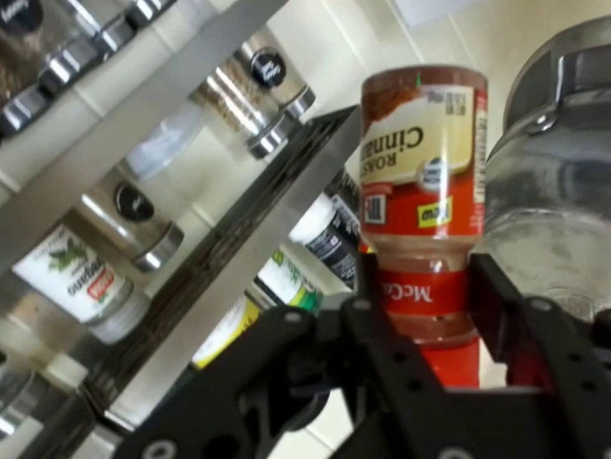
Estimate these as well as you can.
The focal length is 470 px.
<question>At what distance from the camera does the red bottle located at 421,210 appear? Measure in cm. Reply in plain English.</question>
<answer>14.2 centimetres.</answer>
<question>At what distance from the camera does the surface at 571,45 appear? Measure in cm. Reply in plain English.</question>
<answer>30.6 centimetres.</answer>
<question>At what distance from the camera does the surface at 158,136 appear? Measure in cm. Reply in plain English.</question>
<answer>34.1 centimetres.</answer>
